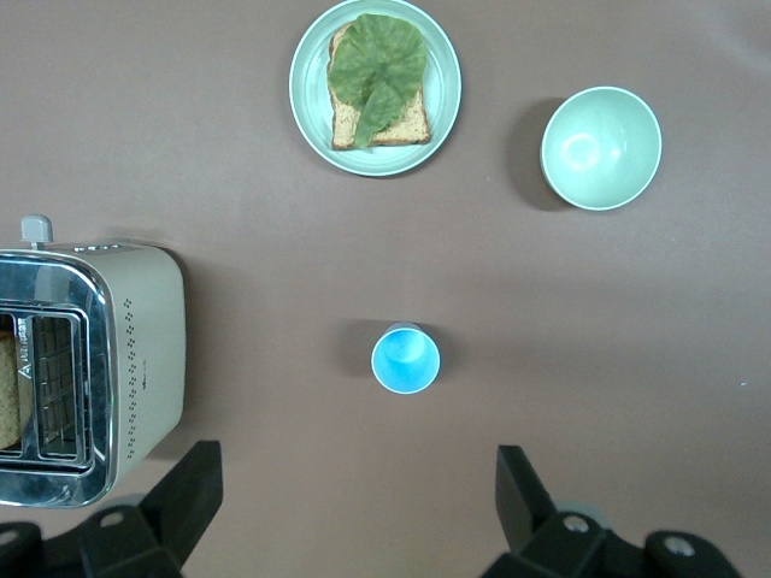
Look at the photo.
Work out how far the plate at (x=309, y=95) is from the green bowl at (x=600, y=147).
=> Approximately 356 millimetres
